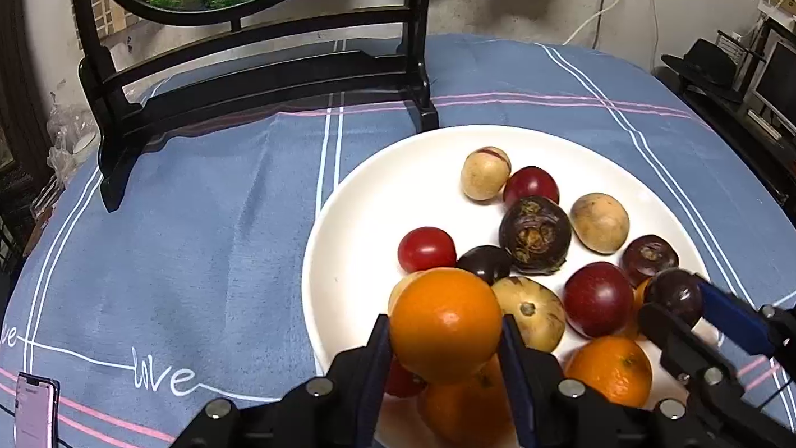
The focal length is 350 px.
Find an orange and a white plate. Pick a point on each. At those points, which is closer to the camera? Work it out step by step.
Orange: at (445, 325), depth: about 9.7 cm
White plate: at (354, 227), depth: about 20.5 cm
Compare the depths: 9.7 < 20.5
Answer: orange
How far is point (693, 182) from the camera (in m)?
0.284
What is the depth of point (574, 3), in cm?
82.4
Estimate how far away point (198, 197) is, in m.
0.232
